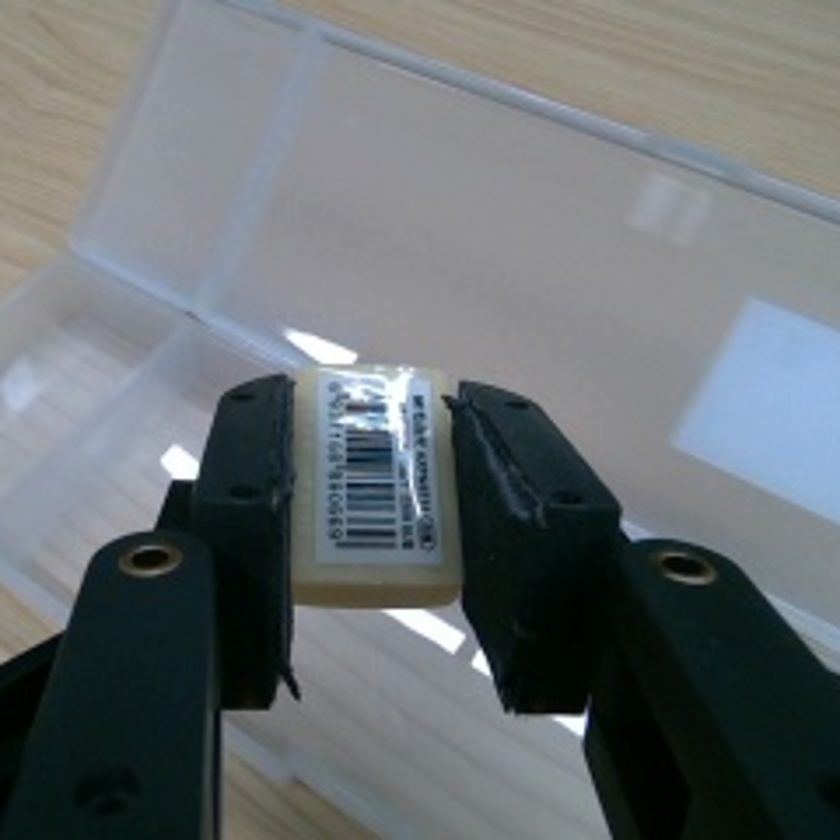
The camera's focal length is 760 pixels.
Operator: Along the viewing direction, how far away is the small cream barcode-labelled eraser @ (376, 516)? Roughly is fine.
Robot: Roughly 9 centimetres
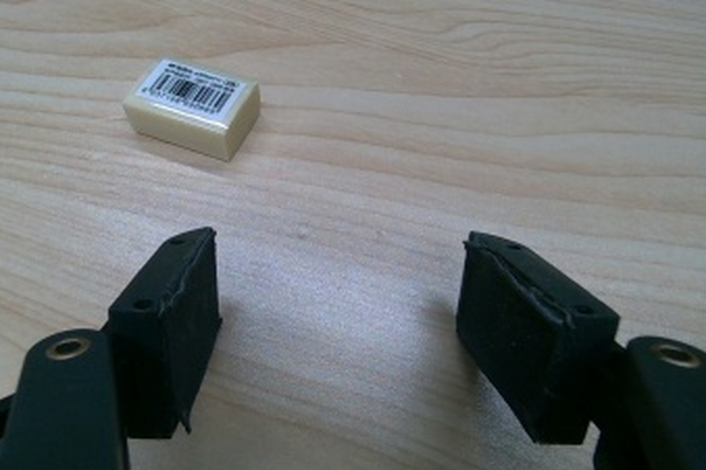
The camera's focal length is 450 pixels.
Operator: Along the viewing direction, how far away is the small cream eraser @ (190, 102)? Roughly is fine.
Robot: Roughly 12 centimetres
